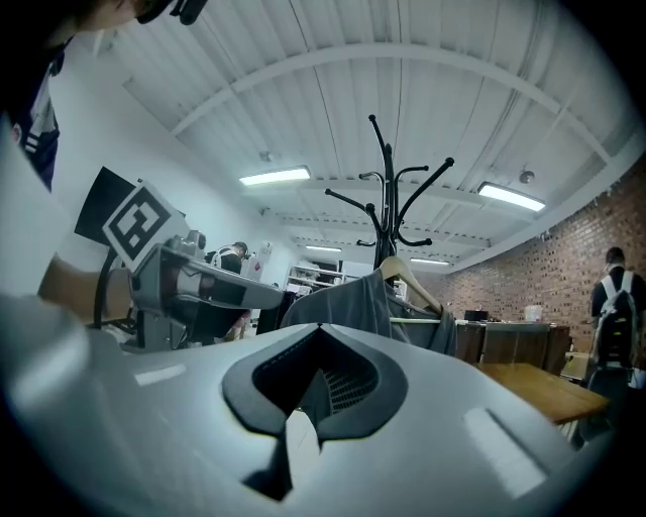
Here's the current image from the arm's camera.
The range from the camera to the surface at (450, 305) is 3.840 m.
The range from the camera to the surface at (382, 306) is 0.254 m.
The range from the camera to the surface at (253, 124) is 1.493 m.
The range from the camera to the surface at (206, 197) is 2.271 m.
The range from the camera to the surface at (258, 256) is 3.526 m.
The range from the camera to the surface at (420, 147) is 1.378 m.
